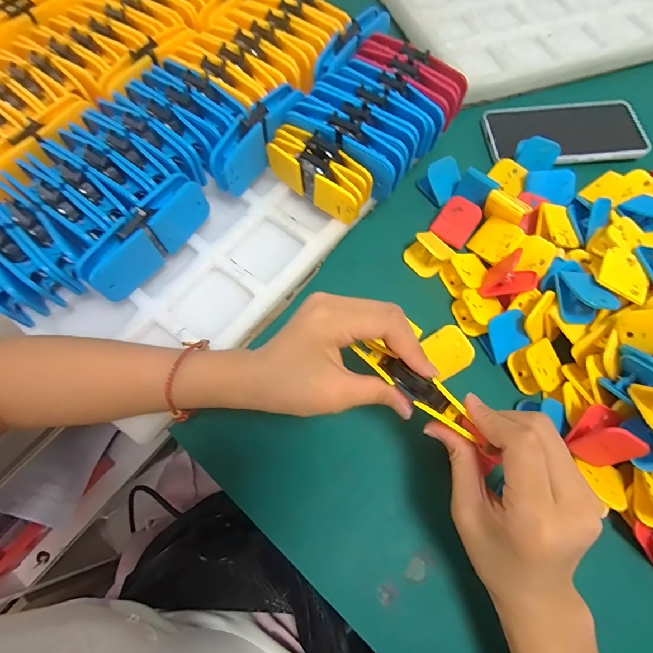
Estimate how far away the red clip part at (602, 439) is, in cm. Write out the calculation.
Endpoints: (589, 406), (640, 457)
Real size ~ 5.2 cm
Apparent size = sqrt((640 - 589)**2 + (457 - 406)**2) = 72 px
Focal length ~ 370 px
Depth = focal length * real size / apparent size = 370 * 5.2 / 72 = 26.7 cm
